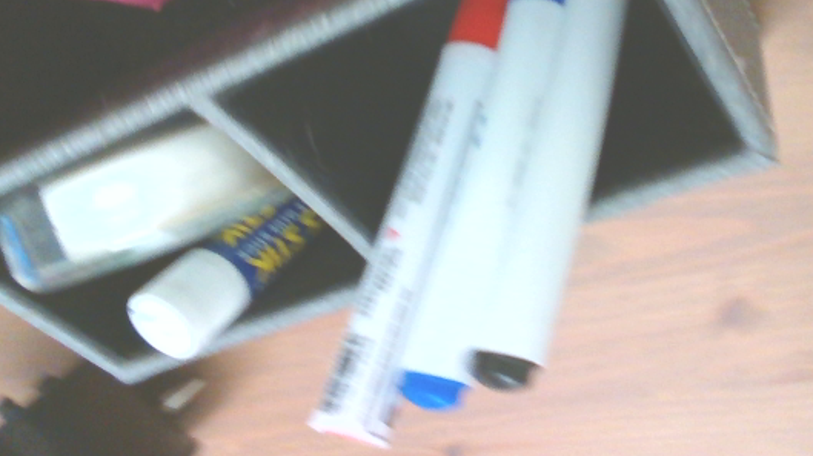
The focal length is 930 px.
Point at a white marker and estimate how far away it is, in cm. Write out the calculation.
Location: (515, 326)
Endpoints: (526, 170), (591, 188)
Size in the image = √((591 − 526)² + (188 − 170)²) = 67 px
Real size ≈ 1.4 cm
Distance = focal length × real size / size in the image = 930 × 1.4 / 67 = 19.4 cm
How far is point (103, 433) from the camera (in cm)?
30.3
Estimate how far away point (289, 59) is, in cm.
17.0
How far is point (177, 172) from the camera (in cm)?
19.9
